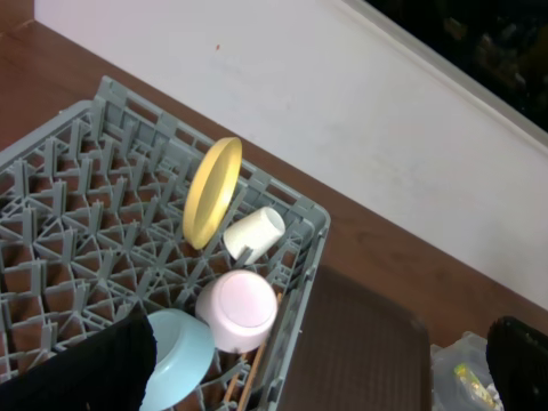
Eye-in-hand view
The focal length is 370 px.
### What is the remaining forward travel for the fingers to reach the light blue bowl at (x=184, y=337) (metres)? Tell me briefly.
Approximately 0.246 m.

### In the wrist camera image, does the gripper need to move up or down to point straight at the light blue bowl? Tell me briefly.
Down, toward the light blue bowl.

### is the gripper right of the light blue bowl
(yes/no)
Yes

